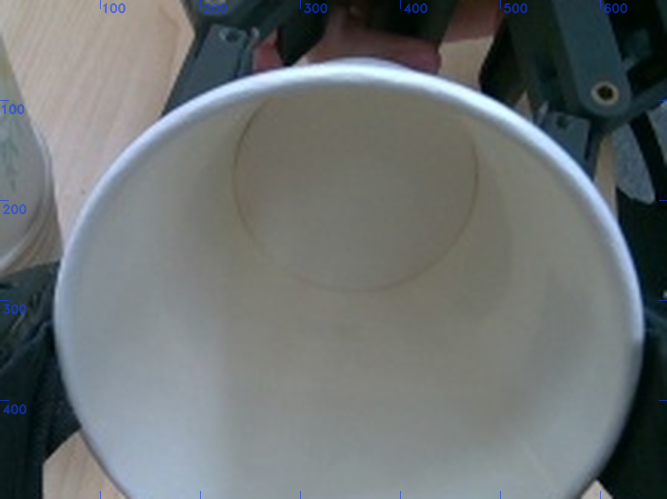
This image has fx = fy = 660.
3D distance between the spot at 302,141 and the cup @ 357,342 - 45 mm
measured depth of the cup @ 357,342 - 140 mm
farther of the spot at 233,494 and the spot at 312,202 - The spot at 312,202
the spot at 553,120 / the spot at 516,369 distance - 53 mm
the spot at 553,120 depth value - 132 mm
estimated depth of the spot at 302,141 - 146 mm
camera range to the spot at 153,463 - 88 mm
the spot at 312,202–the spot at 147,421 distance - 75 mm
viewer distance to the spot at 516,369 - 102 mm
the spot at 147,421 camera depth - 91 mm
